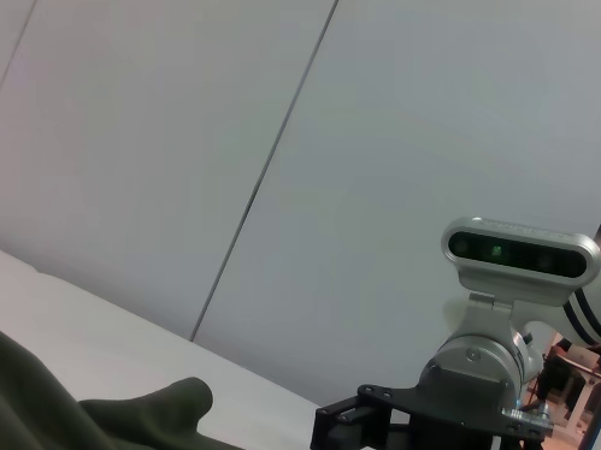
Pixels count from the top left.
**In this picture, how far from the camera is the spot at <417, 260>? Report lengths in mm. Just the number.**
849

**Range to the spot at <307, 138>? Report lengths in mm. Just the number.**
888

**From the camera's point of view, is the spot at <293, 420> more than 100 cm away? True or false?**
False.

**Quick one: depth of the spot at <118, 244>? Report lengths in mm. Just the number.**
931

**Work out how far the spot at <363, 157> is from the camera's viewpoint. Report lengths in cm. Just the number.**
87.2

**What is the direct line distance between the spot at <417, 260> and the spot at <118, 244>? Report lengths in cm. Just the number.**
37.4

